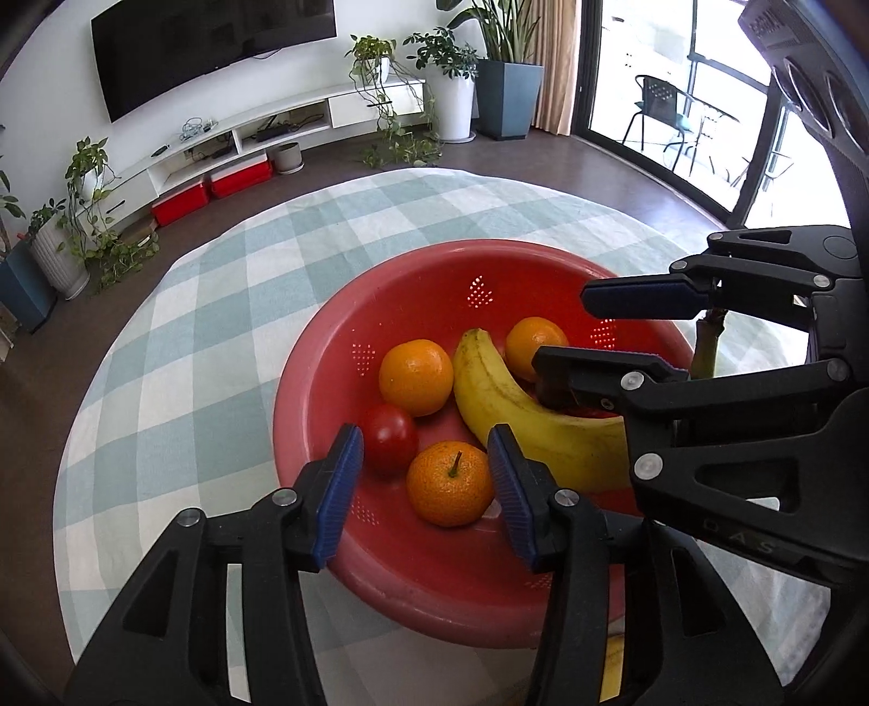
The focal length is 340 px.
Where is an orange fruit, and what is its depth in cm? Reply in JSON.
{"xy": [417, 369], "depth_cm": 15.5}
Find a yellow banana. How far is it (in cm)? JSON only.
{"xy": [584, 454], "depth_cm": 11.6}
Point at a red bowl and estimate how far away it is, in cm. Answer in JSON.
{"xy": [451, 584], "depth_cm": 9.1}
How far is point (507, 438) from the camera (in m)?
0.101
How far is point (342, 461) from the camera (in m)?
0.094
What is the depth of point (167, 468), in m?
0.153
